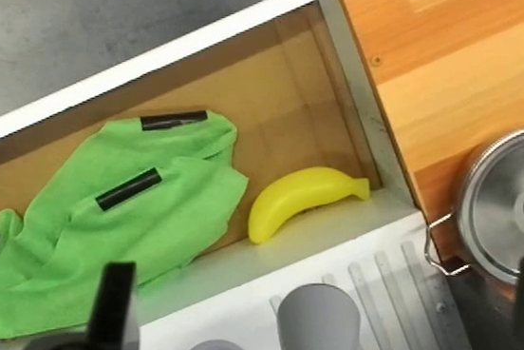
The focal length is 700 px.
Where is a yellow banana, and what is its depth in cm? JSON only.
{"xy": [320, 185], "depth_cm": 51.1}
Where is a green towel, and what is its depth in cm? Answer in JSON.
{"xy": [75, 233], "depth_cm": 52.4}
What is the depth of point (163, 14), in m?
0.970
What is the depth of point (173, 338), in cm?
46.4
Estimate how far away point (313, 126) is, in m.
0.523
